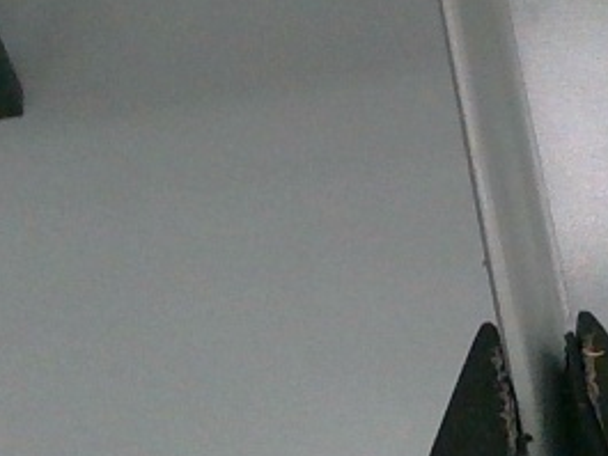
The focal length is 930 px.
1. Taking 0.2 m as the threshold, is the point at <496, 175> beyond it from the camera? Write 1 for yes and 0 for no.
0
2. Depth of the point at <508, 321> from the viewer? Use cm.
approximately 8.7 cm
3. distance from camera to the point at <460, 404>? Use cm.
approximately 8.3 cm
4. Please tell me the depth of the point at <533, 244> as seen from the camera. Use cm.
approximately 10.1 cm
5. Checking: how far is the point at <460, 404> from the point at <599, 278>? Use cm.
approximately 3.0 cm
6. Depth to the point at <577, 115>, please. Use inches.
approximately 4.3 in
